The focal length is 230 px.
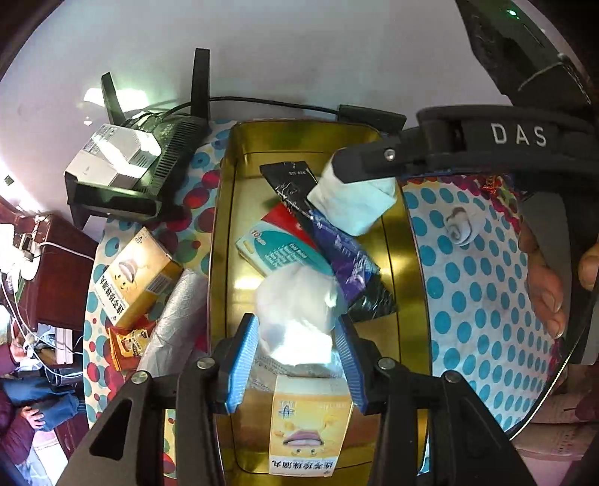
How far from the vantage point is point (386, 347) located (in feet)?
0.606

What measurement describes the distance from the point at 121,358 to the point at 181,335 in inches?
3.11

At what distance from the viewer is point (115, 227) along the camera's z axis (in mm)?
220

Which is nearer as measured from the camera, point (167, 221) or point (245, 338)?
point (245, 338)

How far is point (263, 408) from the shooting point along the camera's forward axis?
6.41 inches

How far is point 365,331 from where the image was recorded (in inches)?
7.52

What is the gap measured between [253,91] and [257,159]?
113mm

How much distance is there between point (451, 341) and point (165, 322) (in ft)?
0.957

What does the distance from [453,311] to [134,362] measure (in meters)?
0.344

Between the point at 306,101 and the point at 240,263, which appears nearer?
the point at 240,263

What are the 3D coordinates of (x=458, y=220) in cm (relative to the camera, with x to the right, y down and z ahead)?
(20.3, -4.2, 23.8)

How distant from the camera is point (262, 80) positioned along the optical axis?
240 millimetres

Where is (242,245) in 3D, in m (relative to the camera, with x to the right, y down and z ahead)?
(-0.044, -0.006, 0.182)

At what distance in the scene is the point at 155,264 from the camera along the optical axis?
174 mm

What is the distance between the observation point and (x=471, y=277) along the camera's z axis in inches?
9.28

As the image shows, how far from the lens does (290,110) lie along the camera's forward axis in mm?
288

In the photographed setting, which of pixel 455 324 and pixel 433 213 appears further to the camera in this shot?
pixel 433 213

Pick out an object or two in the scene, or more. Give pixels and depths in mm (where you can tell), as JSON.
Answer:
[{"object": "dotted tablecloth", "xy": [468, 284], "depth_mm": 232}, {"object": "white crumpled bag", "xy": [295, 310]}, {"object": "gold tin", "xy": [220, 239], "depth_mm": 187}, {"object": "router", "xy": [172, 151]}]
